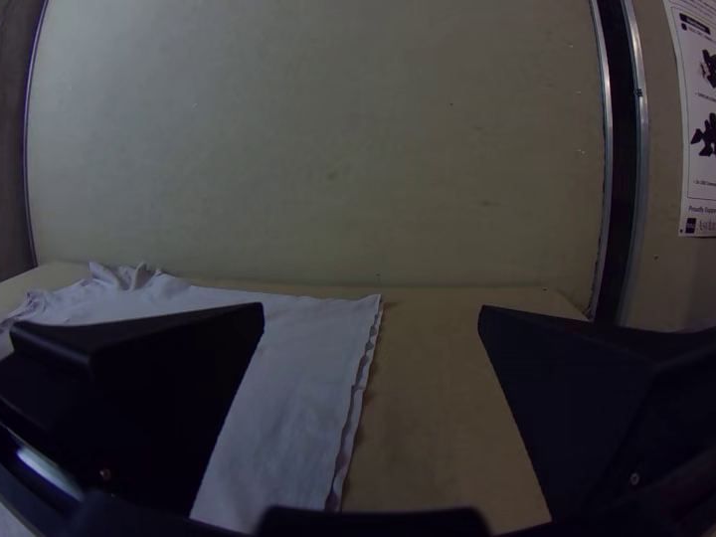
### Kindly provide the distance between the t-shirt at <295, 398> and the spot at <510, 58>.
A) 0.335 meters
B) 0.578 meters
B

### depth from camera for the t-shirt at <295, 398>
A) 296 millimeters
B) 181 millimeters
A

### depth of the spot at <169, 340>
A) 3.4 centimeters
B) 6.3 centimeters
B

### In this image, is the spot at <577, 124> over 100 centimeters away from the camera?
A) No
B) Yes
A

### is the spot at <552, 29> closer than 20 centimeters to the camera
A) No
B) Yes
A

